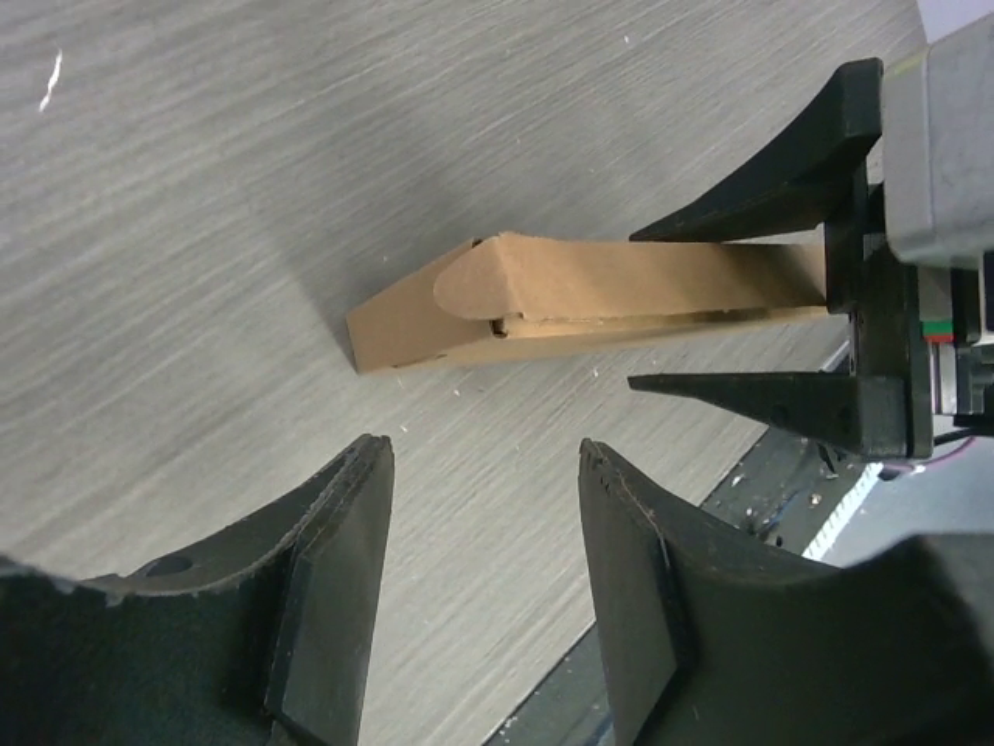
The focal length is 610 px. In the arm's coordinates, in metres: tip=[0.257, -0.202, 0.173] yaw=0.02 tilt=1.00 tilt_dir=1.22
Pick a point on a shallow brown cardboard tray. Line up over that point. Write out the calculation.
Shallow brown cardboard tray: pixel (508, 296)
Spot straight below the gripper: (318, 423)
Error right in the picture ≈ 0.026 m
Error up in the picture ≈ 0.045 m
Picture right, in the arm's axes = (cos(yaw), sin(yaw)) = (cos(0.02), sin(0.02)) = (1.000, 0.020)
Picture up, in the arm's axes = (-sin(yaw), cos(yaw)) = (-0.020, 1.000)
Move = error right × picture right + error up × picture up = 0.026 × (1.000, 0.020) + 0.045 × (-0.020, 1.000) = (0.025, 0.046) m
New position = tip + move = (0.257, -0.202) + (0.025, 0.046) = (0.282, -0.156) m
Length of the move = √(0.025² + 0.046²) = 0.052 m
Already lined up (within 0.02 m)? 0.052 ≥ 0.02, so no
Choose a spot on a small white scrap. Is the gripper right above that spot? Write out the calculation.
Small white scrap: pixel (56, 70)
Spot straight below the gripper: (318, 423)
Error right in the picture ≈ -0.104 m
Error up in the picture ≈ 0.139 m
Picture right, in the arm's axes = (cos(yaw), sin(yaw)) = (cos(0.02), sin(0.02)) = (1.000, 0.020)
Picture up, in the arm's axes = (-sin(yaw), cos(yaw)) = (-0.020, 1.000)
Move = error right × picture right + error up × picture up = -0.104 × (1.000, 0.020) + 0.139 × (-0.020, 1.000) = (-0.107, 0.137) m
New position = tip + move = (0.257, -0.202) + (-0.107, 0.137) = (0.150, -0.065) m
Length of the move = √((-0.107)² + 0.137²) = 0.174 m
Lined up (within 0.02 m)? 0.174 ≥ 0.02, so no
